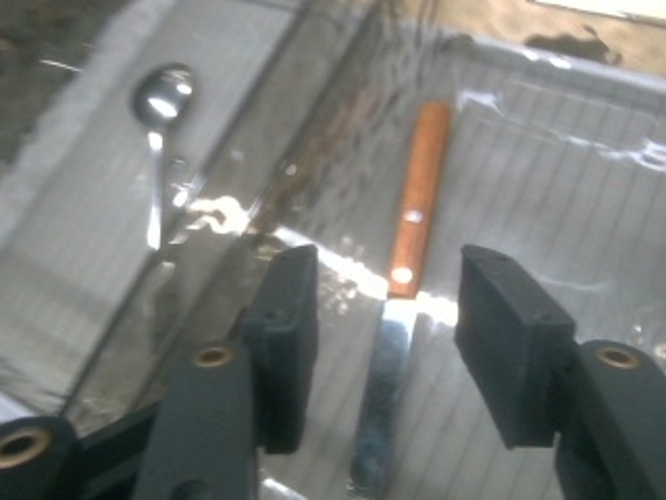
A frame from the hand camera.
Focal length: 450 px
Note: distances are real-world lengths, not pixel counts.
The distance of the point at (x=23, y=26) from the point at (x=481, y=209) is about 10 inches.
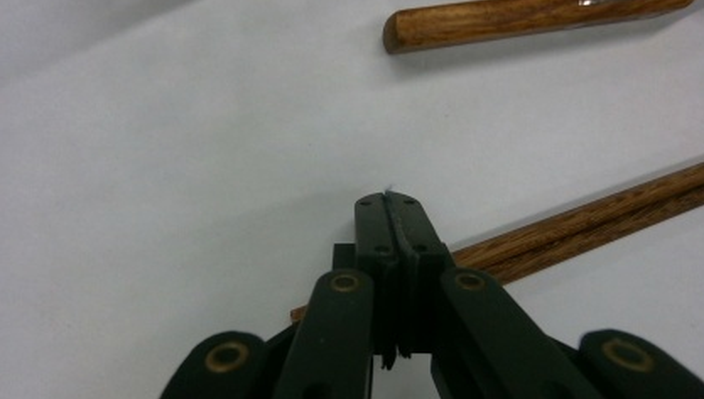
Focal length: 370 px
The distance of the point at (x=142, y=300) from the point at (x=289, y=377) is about 3 inches.
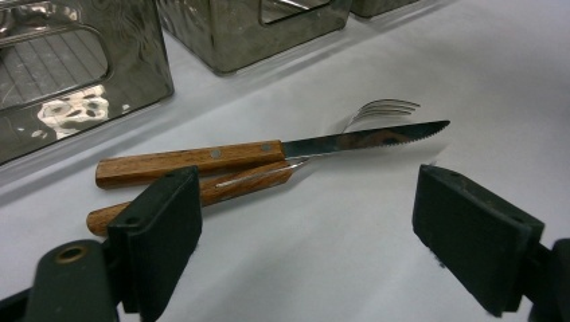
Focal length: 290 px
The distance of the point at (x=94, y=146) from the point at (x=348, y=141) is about 6 inches.
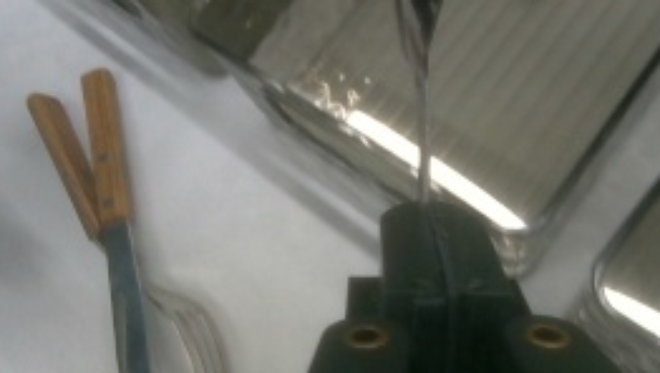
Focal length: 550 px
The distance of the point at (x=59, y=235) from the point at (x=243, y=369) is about 5 inches.
